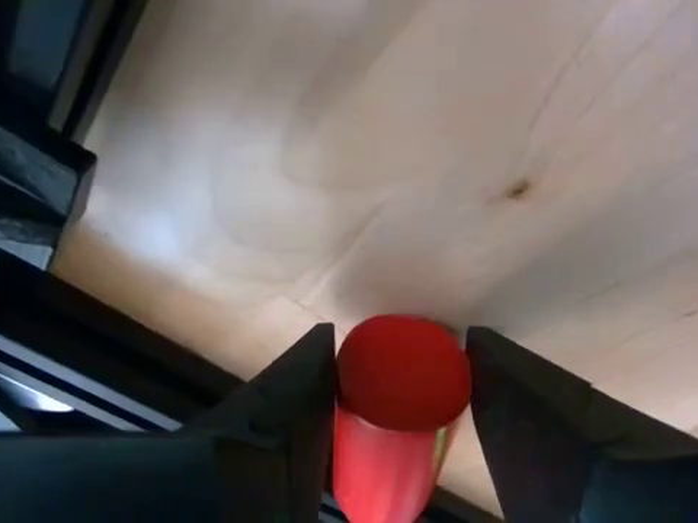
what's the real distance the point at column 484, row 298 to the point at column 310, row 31 6.6cm
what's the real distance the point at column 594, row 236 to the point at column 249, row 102 6.9cm
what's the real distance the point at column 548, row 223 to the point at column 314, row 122 4.8cm
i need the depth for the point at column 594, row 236 9.0cm
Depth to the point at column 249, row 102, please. 8.2cm
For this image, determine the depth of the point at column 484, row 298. 10.6cm
